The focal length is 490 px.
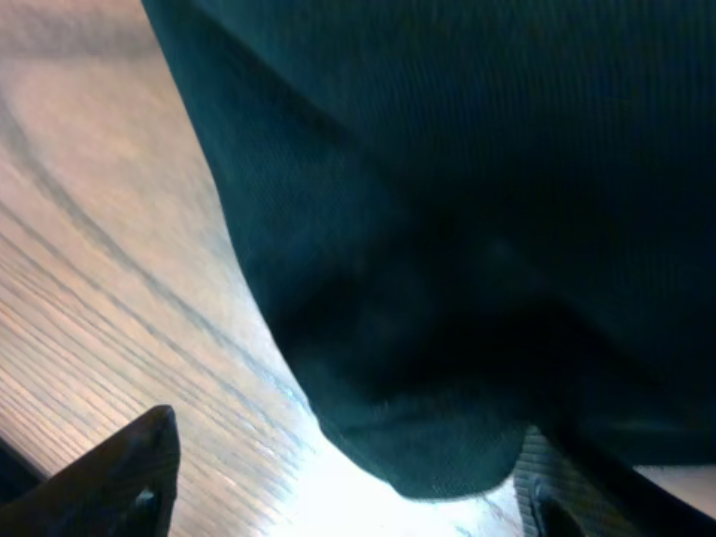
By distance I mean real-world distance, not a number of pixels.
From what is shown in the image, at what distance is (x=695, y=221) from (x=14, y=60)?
0.164 meters

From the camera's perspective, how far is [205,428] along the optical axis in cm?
14.5

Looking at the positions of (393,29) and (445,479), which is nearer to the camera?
(393,29)

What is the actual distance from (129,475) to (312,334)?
4.6cm

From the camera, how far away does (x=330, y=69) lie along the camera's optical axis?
0.290 feet

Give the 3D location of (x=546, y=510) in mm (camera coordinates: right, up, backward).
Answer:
(30, -39, -79)

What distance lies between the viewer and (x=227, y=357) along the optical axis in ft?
0.431

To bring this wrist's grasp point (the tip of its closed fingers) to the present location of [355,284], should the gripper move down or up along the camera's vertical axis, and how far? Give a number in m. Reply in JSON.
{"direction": "up", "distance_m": 0.031}

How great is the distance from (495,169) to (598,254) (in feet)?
0.073

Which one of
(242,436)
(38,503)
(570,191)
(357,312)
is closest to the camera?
(38,503)

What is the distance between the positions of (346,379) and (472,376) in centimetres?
2.8

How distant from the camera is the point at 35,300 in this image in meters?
0.162

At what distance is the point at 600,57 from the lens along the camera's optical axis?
0.240ft

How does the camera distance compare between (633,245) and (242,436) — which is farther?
(242,436)

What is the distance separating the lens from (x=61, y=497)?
0.061 m

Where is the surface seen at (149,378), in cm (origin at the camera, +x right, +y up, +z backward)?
(-6.5, -3.4, -14.8)

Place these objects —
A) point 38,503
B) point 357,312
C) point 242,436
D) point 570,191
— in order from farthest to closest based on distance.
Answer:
point 242,436 > point 357,312 > point 570,191 > point 38,503

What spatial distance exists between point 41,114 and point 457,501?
150 mm

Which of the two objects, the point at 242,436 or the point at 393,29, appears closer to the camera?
the point at 393,29

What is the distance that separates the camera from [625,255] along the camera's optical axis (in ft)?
0.265

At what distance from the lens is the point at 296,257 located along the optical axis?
10.5cm

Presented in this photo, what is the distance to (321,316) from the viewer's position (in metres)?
0.107

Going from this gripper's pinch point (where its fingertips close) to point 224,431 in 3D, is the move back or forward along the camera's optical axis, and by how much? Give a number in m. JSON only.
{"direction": "forward", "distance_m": 0.047}

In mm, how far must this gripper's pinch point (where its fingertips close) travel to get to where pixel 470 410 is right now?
27

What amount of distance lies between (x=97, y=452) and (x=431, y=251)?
6.6 cm

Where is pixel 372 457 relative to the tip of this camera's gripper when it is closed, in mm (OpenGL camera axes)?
(7, -10, -18)

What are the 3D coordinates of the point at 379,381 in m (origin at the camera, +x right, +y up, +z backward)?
(0.005, -0.024, -0.104)
